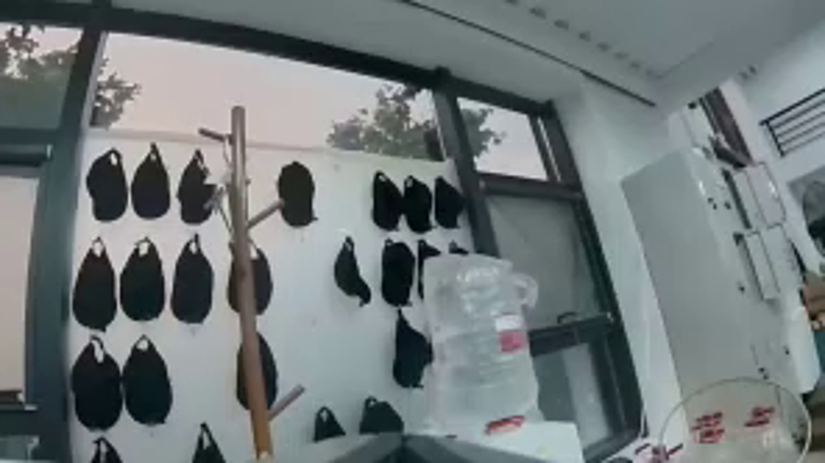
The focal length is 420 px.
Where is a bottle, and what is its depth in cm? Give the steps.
Location: (477, 324)
Edges: (433, 345), (528, 345)
Span in pixels = 528 - 433 = 95 px
Real span ≈ 25.3 cm
Distance = focal length * real span / span in pixels = 420 * 25.3 / 95 = 111.9 cm
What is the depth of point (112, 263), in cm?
117.0
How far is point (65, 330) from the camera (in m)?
1.016
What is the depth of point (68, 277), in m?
1.065
